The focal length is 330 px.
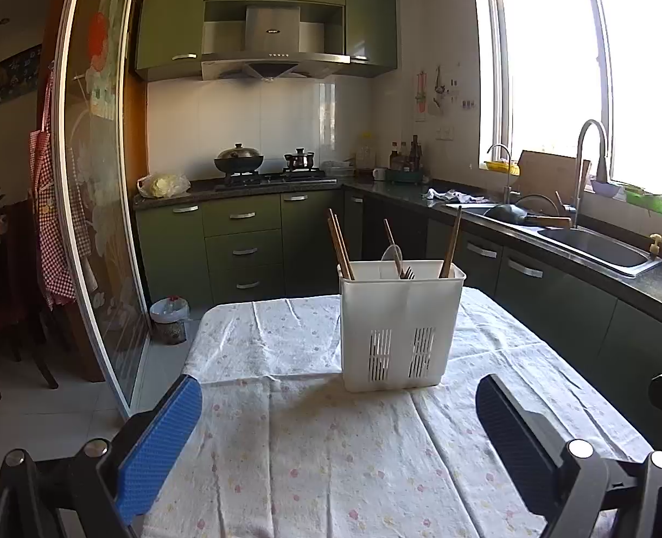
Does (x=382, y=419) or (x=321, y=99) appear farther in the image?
(x=321, y=99)

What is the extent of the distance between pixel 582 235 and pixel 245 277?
1828mm

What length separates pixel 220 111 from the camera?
2134mm

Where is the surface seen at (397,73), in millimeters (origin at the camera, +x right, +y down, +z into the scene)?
(478, -1444, 2126)

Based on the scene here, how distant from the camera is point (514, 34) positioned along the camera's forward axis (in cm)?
128.4

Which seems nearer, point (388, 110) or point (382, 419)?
point (382, 419)

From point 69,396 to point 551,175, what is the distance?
8.283 feet

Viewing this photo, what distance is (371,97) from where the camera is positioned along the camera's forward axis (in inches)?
97.57

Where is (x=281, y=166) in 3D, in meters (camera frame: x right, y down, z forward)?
(-0.374, -0.770, 2.424)

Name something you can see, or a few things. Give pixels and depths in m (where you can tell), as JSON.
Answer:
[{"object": "white utensil caddy", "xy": [401, 324], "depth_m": 0.375}, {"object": "fork", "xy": [409, 272]}]

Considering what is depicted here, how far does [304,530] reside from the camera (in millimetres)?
227

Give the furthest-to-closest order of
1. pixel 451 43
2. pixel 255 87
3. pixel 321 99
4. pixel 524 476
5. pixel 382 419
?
pixel 321 99, pixel 255 87, pixel 451 43, pixel 382 419, pixel 524 476

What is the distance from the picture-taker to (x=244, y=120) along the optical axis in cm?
222.2

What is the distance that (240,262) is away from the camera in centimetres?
200.7

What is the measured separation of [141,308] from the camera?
5.705 feet

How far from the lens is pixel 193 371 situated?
446mm

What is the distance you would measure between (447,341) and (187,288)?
73.35 inches

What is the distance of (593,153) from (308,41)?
2103 mm
